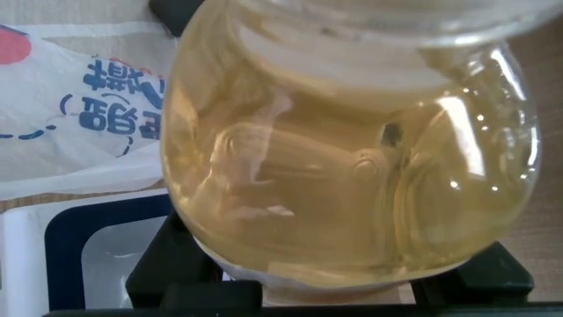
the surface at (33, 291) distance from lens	10.9 centimeters
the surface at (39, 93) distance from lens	16.6 centimeters
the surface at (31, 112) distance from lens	16.1 centimeters
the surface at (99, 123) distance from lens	18.2 centimeters
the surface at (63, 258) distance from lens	11.5 centimeters
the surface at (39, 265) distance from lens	11.0 centimeters
